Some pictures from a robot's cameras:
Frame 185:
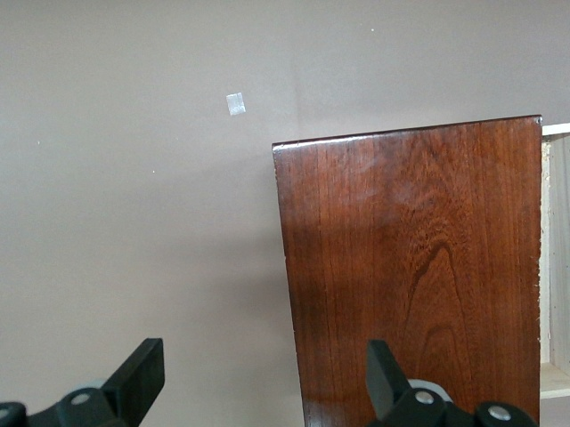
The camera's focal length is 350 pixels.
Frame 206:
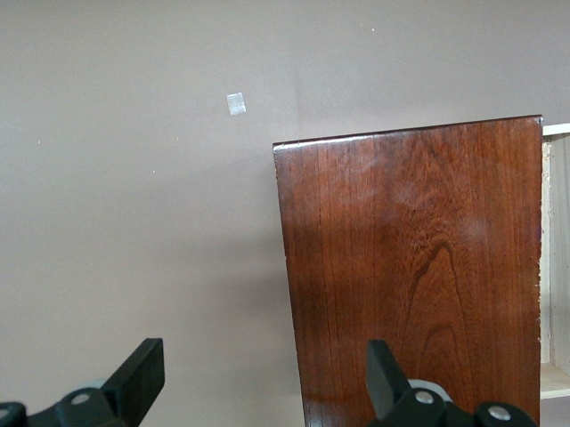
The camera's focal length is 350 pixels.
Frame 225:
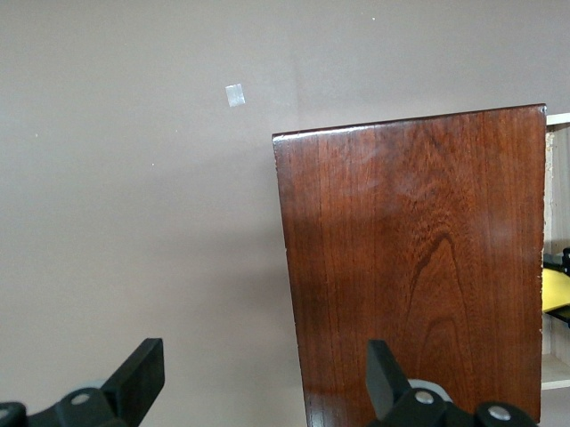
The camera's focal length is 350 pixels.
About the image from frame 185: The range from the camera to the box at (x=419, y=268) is 0.35 m.
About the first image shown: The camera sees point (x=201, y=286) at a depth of 0.57 m.
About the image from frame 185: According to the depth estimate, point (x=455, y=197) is 0.33 m from the camera.
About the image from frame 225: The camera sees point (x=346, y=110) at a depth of 0.52 m.
